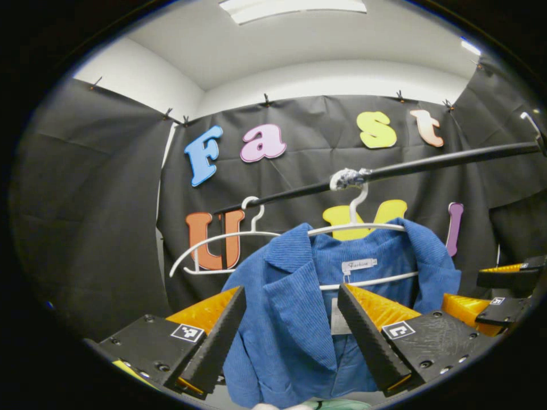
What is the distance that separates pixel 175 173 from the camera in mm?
860

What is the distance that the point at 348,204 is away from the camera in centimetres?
65.4

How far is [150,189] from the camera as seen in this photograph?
0.757m

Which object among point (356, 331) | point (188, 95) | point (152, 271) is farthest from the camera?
point (188, 95)

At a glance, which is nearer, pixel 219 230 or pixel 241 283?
pixel 241 283

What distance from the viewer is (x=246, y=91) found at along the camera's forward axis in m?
1.611

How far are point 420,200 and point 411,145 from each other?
0.299 metres

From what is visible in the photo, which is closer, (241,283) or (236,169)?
(241,283)

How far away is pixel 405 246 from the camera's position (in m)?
0.203

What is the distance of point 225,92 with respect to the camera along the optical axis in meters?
1.672

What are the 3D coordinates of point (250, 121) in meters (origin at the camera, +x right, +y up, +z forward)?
(-0.134, 0.506, 0.879)

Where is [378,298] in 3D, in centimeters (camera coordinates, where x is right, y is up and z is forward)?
(7.5, -7.9, 10.1)

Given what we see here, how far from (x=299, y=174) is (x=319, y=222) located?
244 millimetres

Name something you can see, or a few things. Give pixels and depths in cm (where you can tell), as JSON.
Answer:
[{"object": "blue corduroy jacket", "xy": [293, 319], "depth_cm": 18.9}, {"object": "white hanger", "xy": [358, 225]}, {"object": "black rail", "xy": [441, 163], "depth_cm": 14.5}]

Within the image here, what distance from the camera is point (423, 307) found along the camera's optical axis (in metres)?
0.149

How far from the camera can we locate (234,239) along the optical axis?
0.722 metres

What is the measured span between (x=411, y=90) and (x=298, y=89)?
3.779 feet

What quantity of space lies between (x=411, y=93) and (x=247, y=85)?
1693mm
